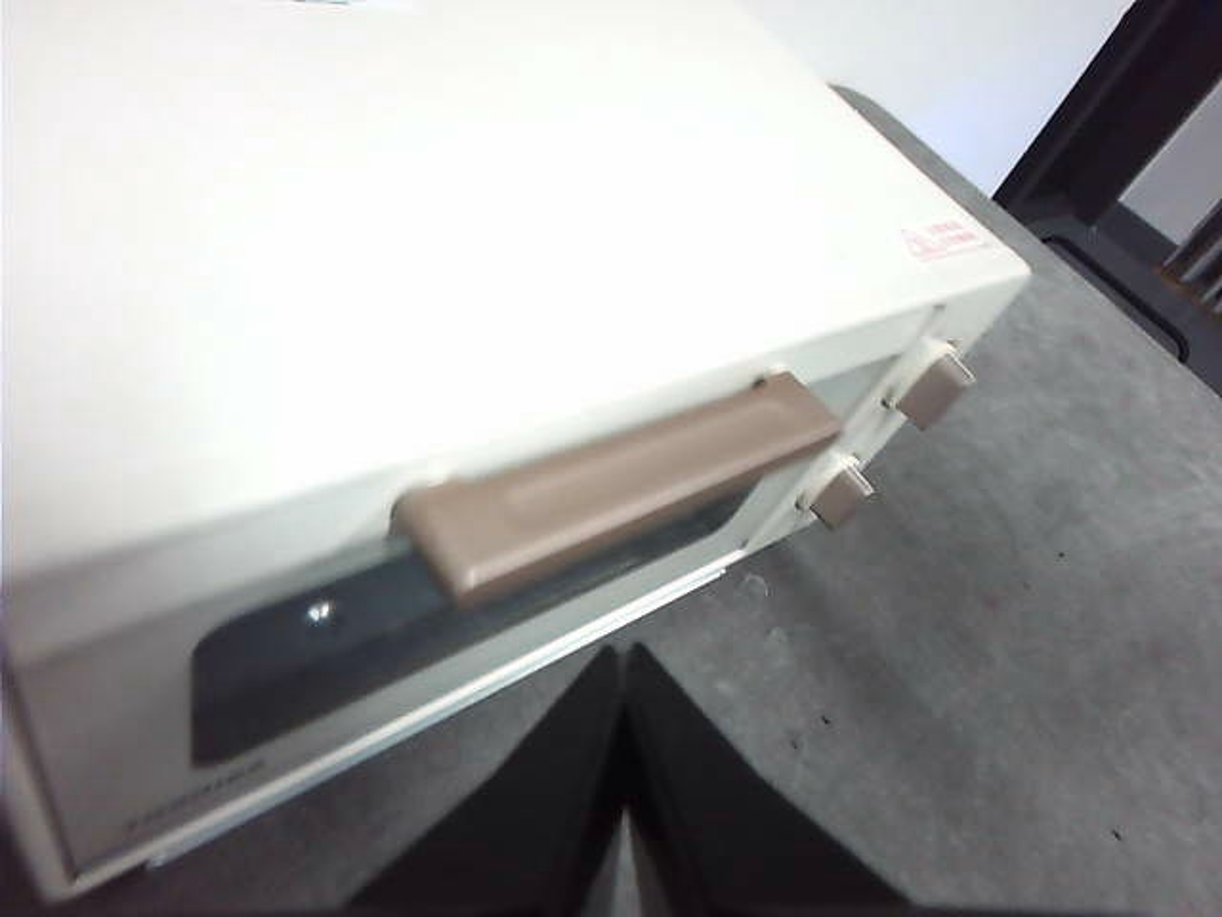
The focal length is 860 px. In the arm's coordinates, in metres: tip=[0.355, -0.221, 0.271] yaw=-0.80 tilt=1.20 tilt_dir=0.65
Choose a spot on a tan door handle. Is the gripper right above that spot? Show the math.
Tan door handle: pixel (623, 474)
Where the gripper would land: (565, 789)
Gap right in the picture ≈ 0.011 m
Gap up in the picture ≈ 0.085 m
Picture right, in the arm's axes = (cos(yaw), sin(yaw)) = (cos(-0.80), sin(-0.80)) = (0.697, -0.717)
Picture up, in the arm's axes = (-sin(yaw), cos(yaw)) = (0.717, 0.697)
Move = gap right × picture right + gap up × picture up = 0.011 × (0.697, -0.717) + 0.085 × (0.717, 0.697) = (0.069, 0.051) m
New position = tip + move = (0.355, -0.221) + (0.069, 0.051) = (0.424, -0.170) m
Length of the move = √(0.069² + 0.051²) = 0.086 m
Lined up (within 0.02 m)? 0.086 ≥ 0.02, so no
